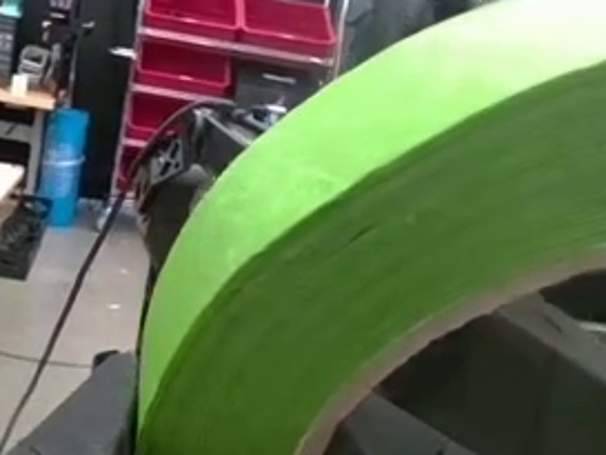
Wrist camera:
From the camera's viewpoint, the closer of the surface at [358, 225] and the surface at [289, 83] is the surface at [358, 225].
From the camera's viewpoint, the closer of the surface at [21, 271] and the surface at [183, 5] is the surface at [21, 271].
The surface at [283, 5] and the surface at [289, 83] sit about 1.6 feet from each other.
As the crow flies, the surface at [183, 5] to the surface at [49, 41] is 2.9 feet.
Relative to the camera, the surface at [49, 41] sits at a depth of 14.8 feet.
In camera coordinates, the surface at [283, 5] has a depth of 15.6 feet.
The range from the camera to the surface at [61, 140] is 14.2 feet.
